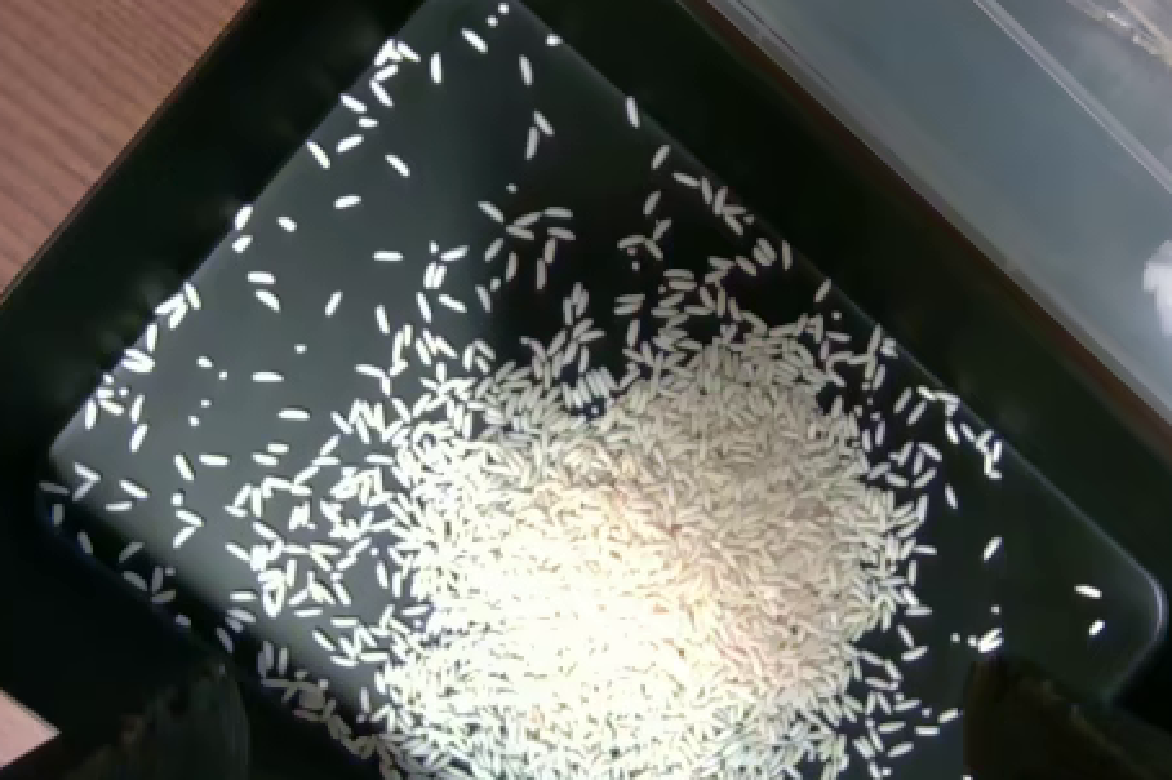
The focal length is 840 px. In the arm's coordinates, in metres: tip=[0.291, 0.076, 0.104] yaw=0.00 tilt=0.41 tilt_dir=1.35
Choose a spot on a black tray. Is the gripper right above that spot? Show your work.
Black tray: pixel (50, 631)
Going straight down, the gripper lands at: (550, 519)
Error right in the image: about -0.114 m
Error up in the image: about -0.024 m
Image right, in the arm's axes = (cos(yaw), sin(yaw)) = (cos(0.00), sin(0.00)) = (1.000, 0.000)
Image up, in the arm's axes = (-sin(yaw), cos(yaw)) = (0.000, 1.000)
Move = error right * image right + error up * image up = -0.114 * (1.000, 0.000) + (-0.024) * (0.000, 1.000) = (-0.114, -0.024) m
Target = tip + move = (0.291, 0.076) + (-0.114, -0.024) = (0.177, 0.052) m
Distance to move = sqrt((-0.114)^2 + (-0.024)^2) = 0.116 m
Lined up (within 0.02 m)? 0.116 >= 0.02, so no
